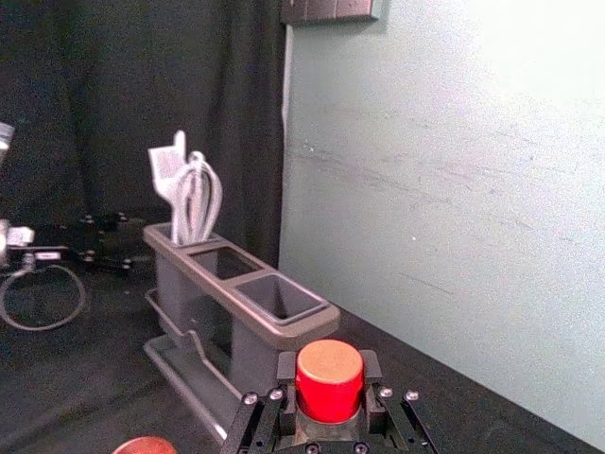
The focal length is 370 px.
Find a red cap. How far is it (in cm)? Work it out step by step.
Location: (328, 364)
Edges: (329, 340), (329, 422)
Size in the image = 422 - 340 = 82 px
True size: about 2.8 cm
Distance = focal length * true size / size in the image = 370 * 2.8 / 82 = 12.6 cm
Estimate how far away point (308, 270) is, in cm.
108.1
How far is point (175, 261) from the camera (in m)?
0.348
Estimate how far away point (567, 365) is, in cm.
66.4
